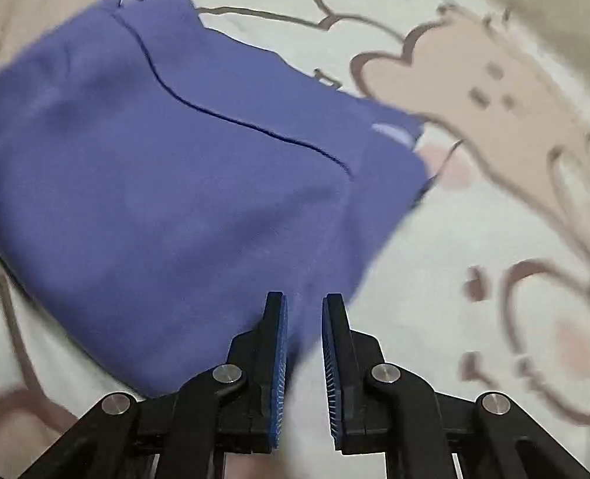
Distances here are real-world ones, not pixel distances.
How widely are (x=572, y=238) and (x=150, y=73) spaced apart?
33.8cm

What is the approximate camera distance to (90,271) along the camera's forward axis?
0.120 m

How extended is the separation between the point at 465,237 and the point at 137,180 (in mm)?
190

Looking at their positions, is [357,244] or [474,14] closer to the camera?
[357,244]

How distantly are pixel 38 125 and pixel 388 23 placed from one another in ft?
1.096

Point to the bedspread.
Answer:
[508, 255]

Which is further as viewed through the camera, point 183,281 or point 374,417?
point 183,281

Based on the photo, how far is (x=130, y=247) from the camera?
127 millimetres

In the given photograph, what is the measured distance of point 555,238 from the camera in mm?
238

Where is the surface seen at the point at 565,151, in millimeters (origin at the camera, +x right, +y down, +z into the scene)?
(294, -89, 302)

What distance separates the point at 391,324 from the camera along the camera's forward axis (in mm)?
175

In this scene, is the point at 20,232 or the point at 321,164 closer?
the point at 20,232

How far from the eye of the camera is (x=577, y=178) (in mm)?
289

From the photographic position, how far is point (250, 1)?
0.278 meters

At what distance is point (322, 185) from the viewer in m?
0.157

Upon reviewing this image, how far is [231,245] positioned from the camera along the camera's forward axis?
138mm

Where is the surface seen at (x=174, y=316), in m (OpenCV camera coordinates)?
(-0.044, 0.029, 0.125)

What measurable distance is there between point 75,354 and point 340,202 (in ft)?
0.451
